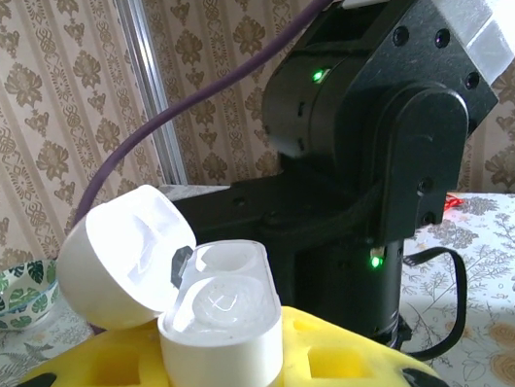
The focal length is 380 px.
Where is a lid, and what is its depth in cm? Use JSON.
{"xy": [127, 268], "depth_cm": 6.1}
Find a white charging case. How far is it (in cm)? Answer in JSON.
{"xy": [221, 336], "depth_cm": 5.7}
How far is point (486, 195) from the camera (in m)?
0.579
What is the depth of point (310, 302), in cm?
17.8
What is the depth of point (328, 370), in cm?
6.8
